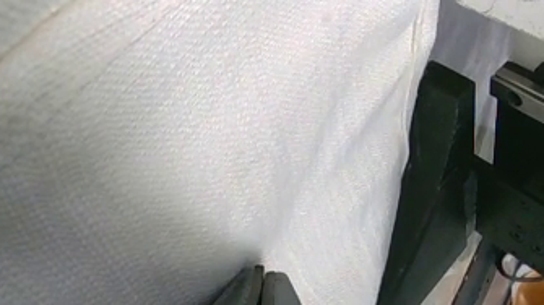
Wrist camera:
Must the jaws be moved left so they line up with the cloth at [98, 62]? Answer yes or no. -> yes
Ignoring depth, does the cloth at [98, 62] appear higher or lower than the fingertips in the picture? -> higher
